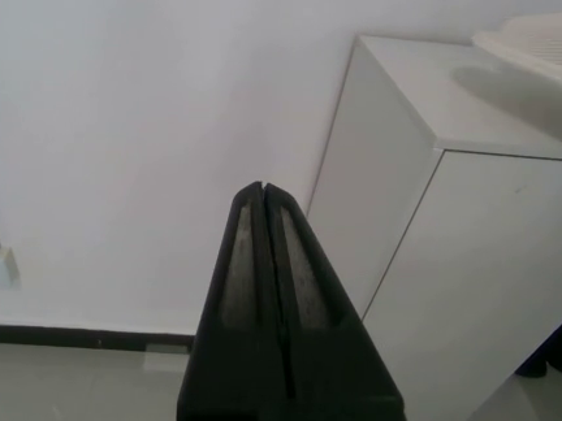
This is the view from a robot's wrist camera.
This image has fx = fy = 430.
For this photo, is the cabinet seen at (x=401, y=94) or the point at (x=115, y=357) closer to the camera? the cabinet seen at (x=401, y=94)
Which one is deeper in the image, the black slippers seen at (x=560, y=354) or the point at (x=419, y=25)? the black slippers seen at (x=560, y=354)
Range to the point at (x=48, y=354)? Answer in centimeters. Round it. 74 cm
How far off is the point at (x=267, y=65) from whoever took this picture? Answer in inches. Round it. 20 in
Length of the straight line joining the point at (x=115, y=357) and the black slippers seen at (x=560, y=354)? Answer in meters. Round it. 0.72 m
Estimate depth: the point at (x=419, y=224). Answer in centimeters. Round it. 36 cm
